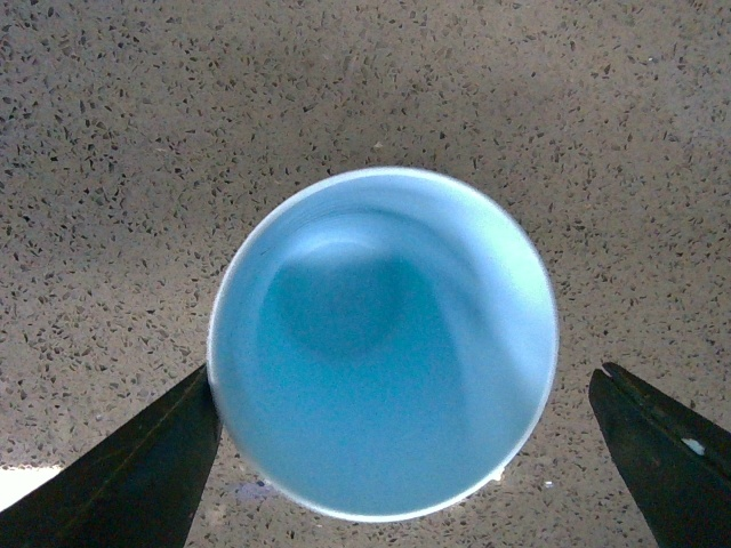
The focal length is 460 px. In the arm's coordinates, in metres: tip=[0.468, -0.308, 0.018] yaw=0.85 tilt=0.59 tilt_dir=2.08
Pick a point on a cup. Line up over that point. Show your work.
Cup: pixel (384, 330)
Where the gripper would land: (343, 340)
Error right in the picture ≈ 0.015 m
Error up in the picture ≈ 0.004 m
Picture right, in the arm's axes = (cos(yaw), sin(yaw)) = (cos(0.85), sin(0.85)) = (0.660, 0.751)
Picture up, in the arm's axes = (-sin(yaw), cos(yaw)) = (-0.751, 0.660)
Move = error right × picture right + error up × picture up = 0.015 × (0.660, 0.751) + 0.004 × (-0.751, 0.660) = (0.007, 0.014) m
Goal = tip + move = (0.468, -0.308) + (0.007, 0.014) = (0.475, -0.294) m
Distance to move = √(0.007² + 0.014²) = 0.016 m
Lined up to begin with (within 0.02 m)? 0.016 < 0.02, so yes
